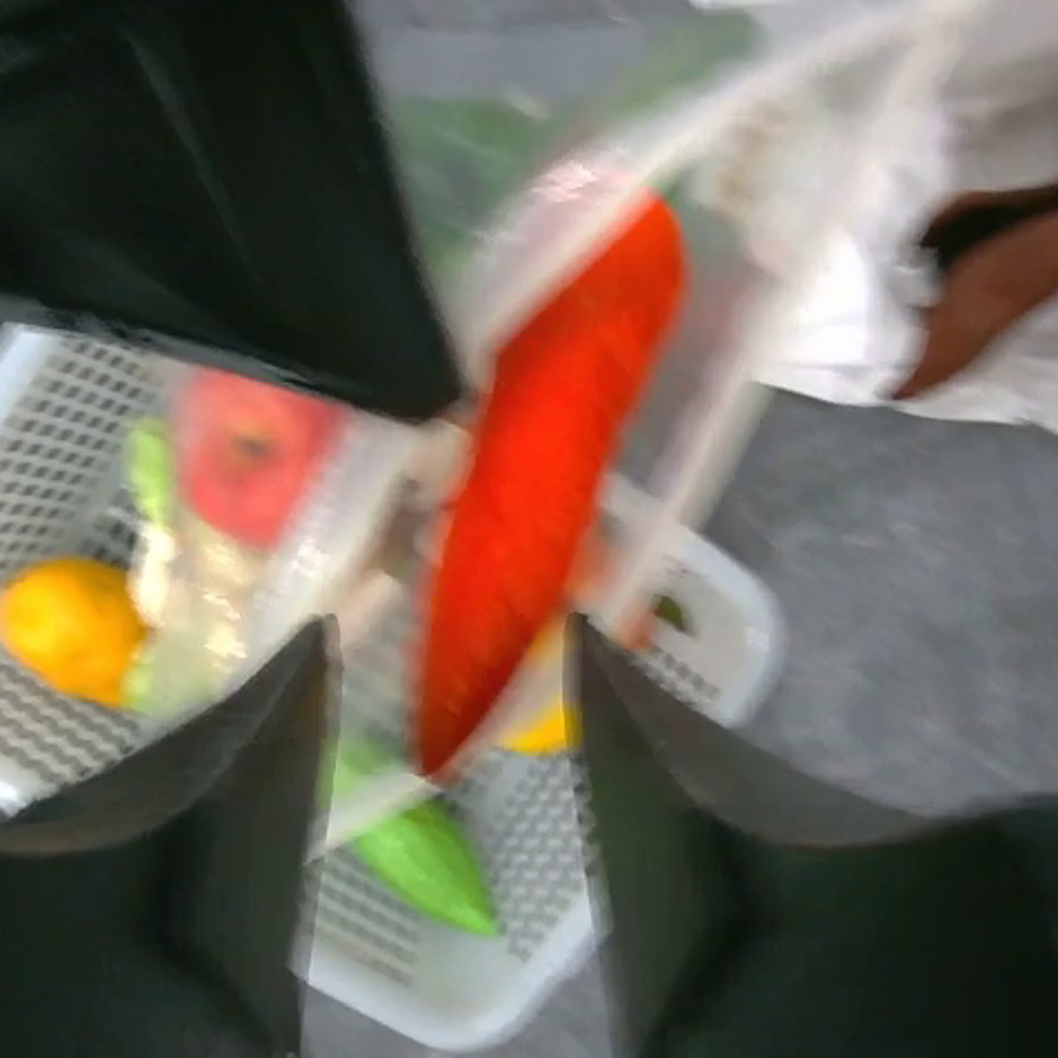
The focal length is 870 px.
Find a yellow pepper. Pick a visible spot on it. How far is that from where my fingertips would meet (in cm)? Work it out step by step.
Where the fingertips would meet: at (451, 648), depth: about 14.9 cm
Yellow pepper: at (63, 619), depth: about 39.5 cm
Ahead = object depth - fingertip depth = 39.5 - 14.9 = 24.6 cm
Right of the fingertips: about -18.0 cm
Down from the fingertips: about 2.2 cm
Distance = sqrt(ahead^2 + right^2 + down^2) = sqrt(24.6^2 + (-18.0)^2 + 2.2^2) = 30.6 cm
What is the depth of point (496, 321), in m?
0.15
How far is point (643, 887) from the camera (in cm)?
9.3
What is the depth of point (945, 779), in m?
0.53
